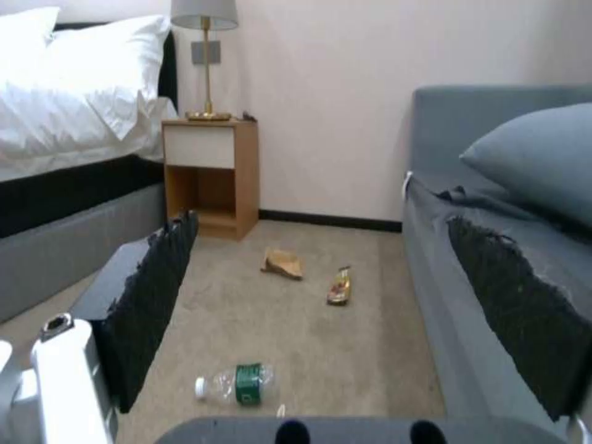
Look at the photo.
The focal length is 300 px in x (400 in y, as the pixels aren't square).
Work out how far the green label is from the camera's viewpoint.
a) 0.670 m
b) 0.328 m
Answer: a
Confirm or deny: the green label is wider than 0.08 m.
a) Yes
b) No
Answer: b
